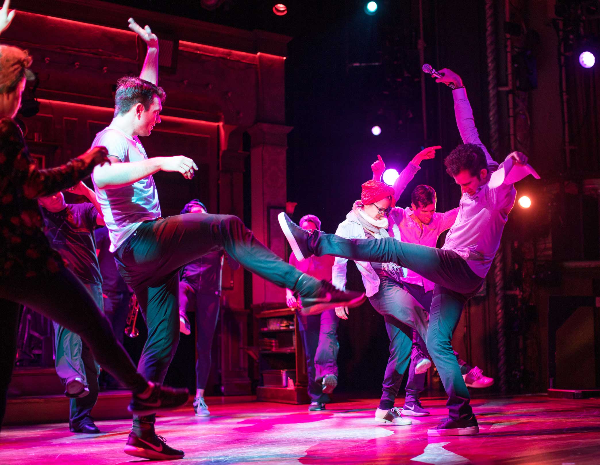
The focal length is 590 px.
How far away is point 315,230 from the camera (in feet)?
11.7

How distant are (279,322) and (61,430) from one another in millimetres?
3181

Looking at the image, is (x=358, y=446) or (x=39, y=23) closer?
(x=358, y=446)

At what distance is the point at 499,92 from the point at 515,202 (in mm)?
1550

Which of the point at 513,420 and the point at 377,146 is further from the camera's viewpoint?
the point at 377,146

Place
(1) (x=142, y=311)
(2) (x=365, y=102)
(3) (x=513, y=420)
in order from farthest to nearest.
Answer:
(2) (x=365, y=102) > (3) (x=513, y=420) > (1) (x=142, y=311)

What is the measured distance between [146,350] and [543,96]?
779 centimetres

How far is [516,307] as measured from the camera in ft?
25.4

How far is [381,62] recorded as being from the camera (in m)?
8.33

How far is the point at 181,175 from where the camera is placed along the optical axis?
8.70 m

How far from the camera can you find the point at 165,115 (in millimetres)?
8641

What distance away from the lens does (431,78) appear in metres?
8.33

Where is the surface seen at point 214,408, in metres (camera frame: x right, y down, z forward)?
(-0.92, 1.90, 6.38)

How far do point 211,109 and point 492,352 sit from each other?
521 centimetres

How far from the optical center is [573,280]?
797 cm

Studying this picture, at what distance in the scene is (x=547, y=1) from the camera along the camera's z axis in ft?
29.5

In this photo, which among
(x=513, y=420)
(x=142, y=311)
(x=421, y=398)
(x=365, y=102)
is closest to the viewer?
(x=142, y=311)

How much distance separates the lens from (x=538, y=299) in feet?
26.6

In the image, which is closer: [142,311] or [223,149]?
[142,311]

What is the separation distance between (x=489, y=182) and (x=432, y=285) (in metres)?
1.46

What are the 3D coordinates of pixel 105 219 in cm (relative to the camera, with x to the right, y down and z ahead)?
(-95, -6, 289)

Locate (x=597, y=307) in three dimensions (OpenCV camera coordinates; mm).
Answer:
(3267, 821, 6488)

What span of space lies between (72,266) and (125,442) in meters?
1.30
